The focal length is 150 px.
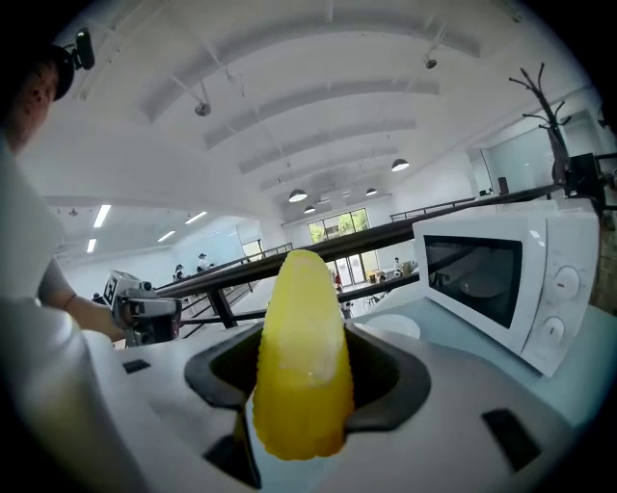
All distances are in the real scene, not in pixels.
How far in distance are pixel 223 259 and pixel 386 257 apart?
7305 mm

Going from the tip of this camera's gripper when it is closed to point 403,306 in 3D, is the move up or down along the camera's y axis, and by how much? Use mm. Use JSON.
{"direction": "down", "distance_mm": 133}

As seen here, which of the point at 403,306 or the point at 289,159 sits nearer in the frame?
the point at 403,306

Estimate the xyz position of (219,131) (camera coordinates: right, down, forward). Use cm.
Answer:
(-177.0, -236.7, 214.9)

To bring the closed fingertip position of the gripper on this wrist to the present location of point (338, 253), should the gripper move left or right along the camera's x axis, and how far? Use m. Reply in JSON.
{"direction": "right", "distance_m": 0.112}

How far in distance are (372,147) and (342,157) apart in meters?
1.086

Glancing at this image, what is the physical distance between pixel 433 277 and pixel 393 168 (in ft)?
14.340

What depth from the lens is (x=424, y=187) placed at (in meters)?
4.022

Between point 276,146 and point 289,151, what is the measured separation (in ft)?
1.405

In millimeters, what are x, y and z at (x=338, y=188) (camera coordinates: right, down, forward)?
(1375, -2774, 6163)

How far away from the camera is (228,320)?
0.618m

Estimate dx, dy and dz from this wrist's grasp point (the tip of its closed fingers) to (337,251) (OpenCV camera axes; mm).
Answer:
(108, -46, 381)

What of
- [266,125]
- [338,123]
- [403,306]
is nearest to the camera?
[403,306]

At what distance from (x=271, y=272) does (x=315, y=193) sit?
20.674ft

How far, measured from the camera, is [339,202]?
6188 mm

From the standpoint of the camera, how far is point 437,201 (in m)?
3.670

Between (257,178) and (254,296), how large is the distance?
366.9cm

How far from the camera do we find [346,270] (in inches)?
287.12

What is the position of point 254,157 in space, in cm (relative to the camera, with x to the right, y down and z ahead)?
(-147.8, -253.0, 344.5)

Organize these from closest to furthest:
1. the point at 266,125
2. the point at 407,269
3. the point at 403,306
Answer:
the point at 403,306, the point at 266,125, the point at 407,269

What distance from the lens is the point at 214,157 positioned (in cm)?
275.2

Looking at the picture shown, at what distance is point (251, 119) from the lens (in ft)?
7.179

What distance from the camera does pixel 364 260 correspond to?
708.9cm

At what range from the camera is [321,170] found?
4.693m

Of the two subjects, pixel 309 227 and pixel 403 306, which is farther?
pixel 309 227

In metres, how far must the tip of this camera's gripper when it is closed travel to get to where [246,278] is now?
0.521

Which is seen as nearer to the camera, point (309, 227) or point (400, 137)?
point (400, 137)
